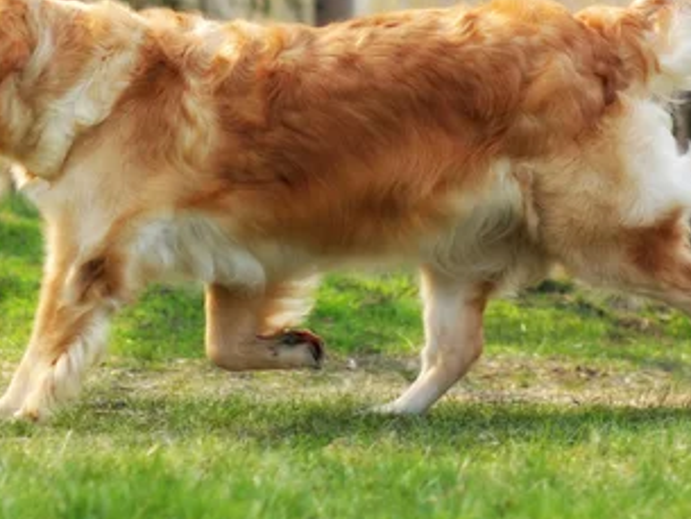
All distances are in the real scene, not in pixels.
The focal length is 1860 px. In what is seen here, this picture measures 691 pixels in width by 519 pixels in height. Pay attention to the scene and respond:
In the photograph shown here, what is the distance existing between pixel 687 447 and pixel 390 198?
4.89 feet

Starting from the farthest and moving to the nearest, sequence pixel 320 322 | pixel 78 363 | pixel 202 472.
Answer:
pixel 320 322, pixel 78 363, pixel 202 472

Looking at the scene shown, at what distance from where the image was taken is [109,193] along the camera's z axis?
21.2ft

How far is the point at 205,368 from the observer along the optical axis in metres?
8.32

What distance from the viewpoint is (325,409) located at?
683 cm

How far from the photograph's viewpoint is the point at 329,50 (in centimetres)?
650

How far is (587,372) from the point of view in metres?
8.43

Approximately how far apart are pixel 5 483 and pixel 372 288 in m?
5.72

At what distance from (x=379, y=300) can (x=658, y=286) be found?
11.6ft

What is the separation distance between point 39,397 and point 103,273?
0.48 metres

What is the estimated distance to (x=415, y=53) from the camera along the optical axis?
646 cm

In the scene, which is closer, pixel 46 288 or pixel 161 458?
pixel 161 458

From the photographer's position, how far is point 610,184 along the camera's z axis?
6.38 meters

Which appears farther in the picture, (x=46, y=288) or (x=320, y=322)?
(x=320, y=322)

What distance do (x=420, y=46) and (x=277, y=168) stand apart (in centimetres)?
65

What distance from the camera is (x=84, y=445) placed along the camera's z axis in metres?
5.60

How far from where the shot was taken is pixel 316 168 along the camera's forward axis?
6468 millimetres

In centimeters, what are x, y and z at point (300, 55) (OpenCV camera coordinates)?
(-16, -72, 650)

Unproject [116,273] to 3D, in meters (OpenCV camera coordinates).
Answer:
(-0.79, 0.05, 6.41)

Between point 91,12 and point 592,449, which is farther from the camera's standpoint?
point 91,12

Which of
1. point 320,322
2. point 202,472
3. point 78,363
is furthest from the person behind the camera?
point 320,322

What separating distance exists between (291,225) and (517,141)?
844 mm

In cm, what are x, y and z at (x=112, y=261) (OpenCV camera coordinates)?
(-81, 1, 641)
